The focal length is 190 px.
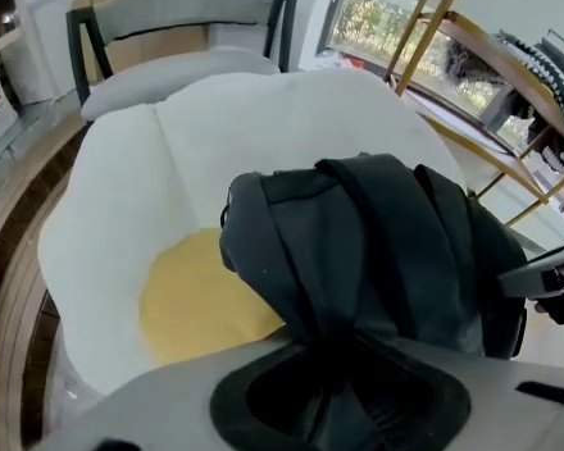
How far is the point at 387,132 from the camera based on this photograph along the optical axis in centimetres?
30.1

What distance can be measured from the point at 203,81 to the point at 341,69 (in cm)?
24.9

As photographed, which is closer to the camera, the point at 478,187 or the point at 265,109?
the point at 265,109

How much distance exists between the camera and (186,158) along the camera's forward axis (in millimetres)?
351

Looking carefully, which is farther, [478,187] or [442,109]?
[478,187]

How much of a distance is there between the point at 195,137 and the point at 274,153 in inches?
5.69

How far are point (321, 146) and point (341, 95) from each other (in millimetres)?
106

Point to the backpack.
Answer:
(372,245)

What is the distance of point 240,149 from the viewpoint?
35.4cm

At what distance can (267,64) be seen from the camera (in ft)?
1.253

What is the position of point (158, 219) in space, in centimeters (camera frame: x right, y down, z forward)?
(-24.0, -1.3, 36.5)

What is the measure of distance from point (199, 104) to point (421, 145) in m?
0.407

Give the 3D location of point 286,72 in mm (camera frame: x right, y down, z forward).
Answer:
(-9, -385, 427)

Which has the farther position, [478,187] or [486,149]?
[478,187]

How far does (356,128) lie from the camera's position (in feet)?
1.023

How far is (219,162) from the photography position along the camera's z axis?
14.42 inches

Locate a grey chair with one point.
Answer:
(178, 1)

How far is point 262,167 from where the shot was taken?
0.372m

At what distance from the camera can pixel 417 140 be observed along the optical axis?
29.1 centimetres
